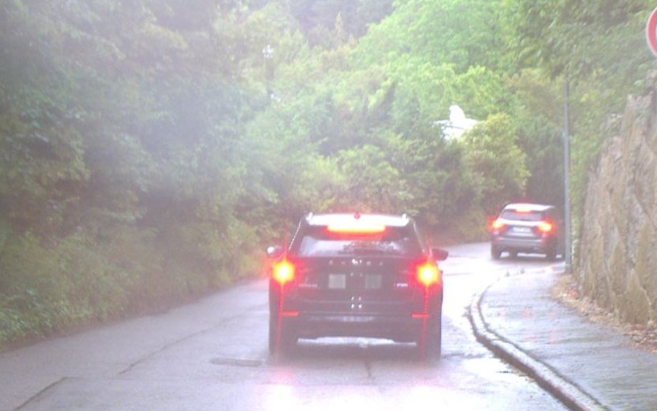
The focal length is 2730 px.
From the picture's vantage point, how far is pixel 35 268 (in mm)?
30322

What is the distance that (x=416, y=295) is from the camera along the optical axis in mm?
26388

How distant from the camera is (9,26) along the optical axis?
92.3ft

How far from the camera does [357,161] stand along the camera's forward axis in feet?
253

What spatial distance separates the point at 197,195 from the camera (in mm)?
47001

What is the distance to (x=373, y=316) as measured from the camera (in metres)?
26.3

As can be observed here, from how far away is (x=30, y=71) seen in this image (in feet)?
93.8

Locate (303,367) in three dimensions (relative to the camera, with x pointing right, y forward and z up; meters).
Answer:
(-0.22, 24.15, -1.42)

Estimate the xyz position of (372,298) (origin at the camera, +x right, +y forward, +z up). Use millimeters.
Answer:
(427, 26383, -893)

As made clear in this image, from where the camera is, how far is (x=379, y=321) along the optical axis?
1042 inches

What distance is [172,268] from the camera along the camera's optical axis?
41636mm

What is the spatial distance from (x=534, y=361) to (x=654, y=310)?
5.31m

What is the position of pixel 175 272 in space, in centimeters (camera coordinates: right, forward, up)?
(-236, 4214, -103)

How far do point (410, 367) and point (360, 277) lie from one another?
206 cm
